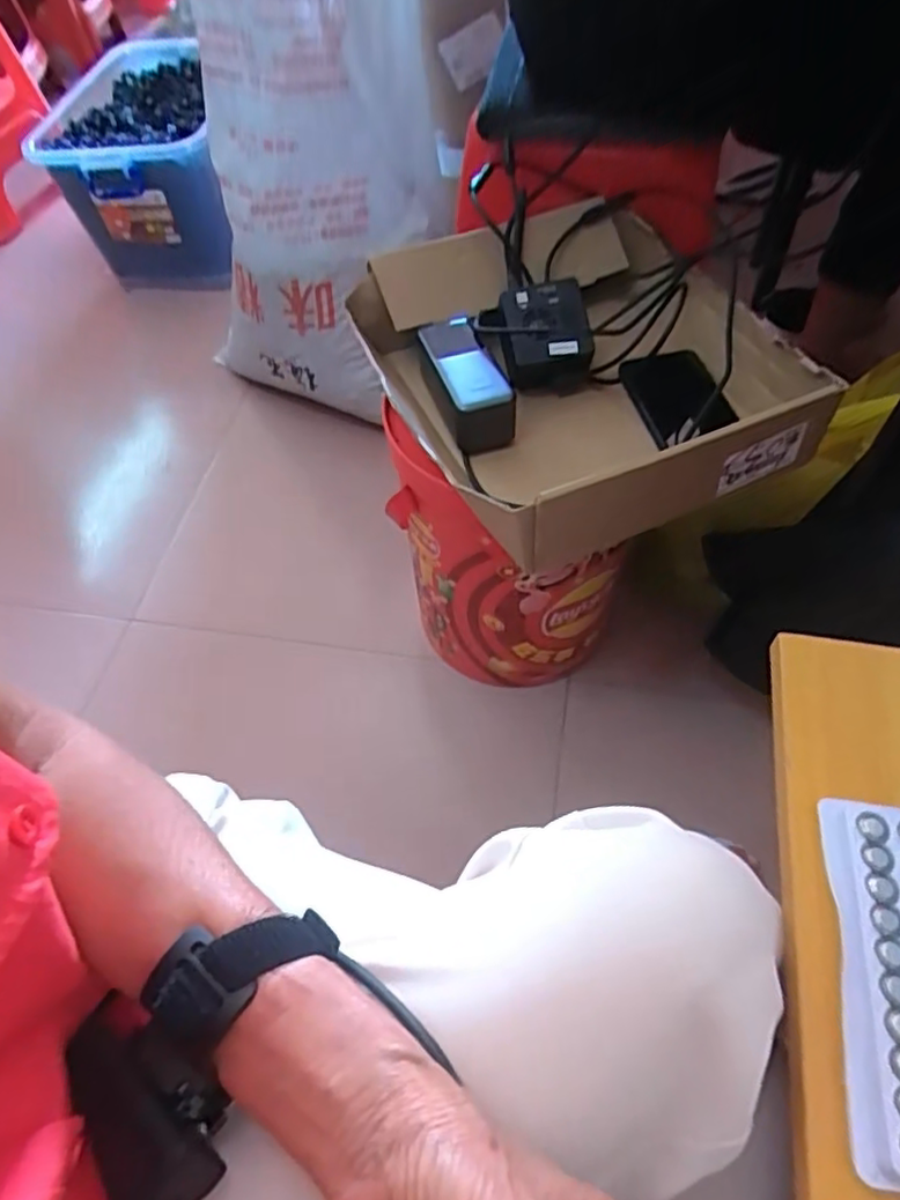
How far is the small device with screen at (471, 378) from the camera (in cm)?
67.0
